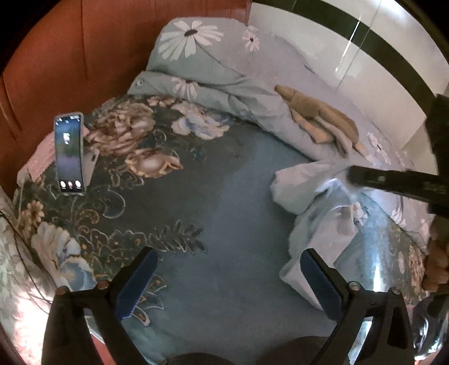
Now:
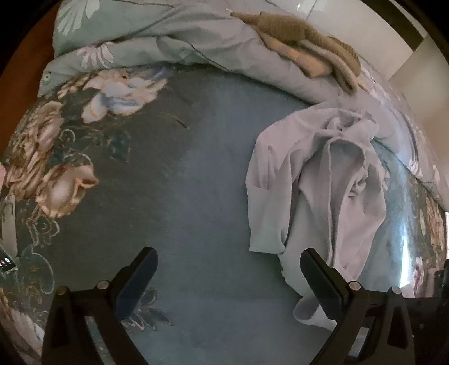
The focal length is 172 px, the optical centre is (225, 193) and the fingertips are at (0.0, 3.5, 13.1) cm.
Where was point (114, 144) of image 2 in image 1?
[195, 152]
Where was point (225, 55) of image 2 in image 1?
[266, 121]
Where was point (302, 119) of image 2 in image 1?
[304, 168]
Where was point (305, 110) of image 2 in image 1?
[308, 163]
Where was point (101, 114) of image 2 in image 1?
[186, 132]
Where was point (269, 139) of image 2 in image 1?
[282, 176]
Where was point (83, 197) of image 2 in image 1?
[169, 172]
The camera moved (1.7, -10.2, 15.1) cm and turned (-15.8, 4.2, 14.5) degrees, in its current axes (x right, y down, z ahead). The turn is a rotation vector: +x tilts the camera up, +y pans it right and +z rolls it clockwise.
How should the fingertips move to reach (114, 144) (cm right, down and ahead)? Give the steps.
Same point in image 1: (195, 152)
Lens distortion: too large to triangulate
Depth ≈ 18.4 cm
Right of the camera ≈ -14.7 cm
Down from the camera ≈ -6.5 cm
From the fingertips = (right, down, depth) - fingertips = (-14.7, -6.5, 18.4) - (0.0, 3.5, 13.1) = (-14.7, -10.0, 5.3) cm
Between the fingers? no
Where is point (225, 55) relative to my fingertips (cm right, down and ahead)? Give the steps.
Same point in image 1: (266, 121)
Lens distortion: too large to triangulate
Depth ≈ 20.7 cm
Right of the camera ≈ -0.1 cm
Down from the camera ≈ -21.8 cm
From the fingertips = (right, down, depth) - fingertips = (-0.1, -21.8, 20.7) - (0.0, 3.5, 13.1) = (-0.1, -25.3, 7.6) cm
Between the fingers? no
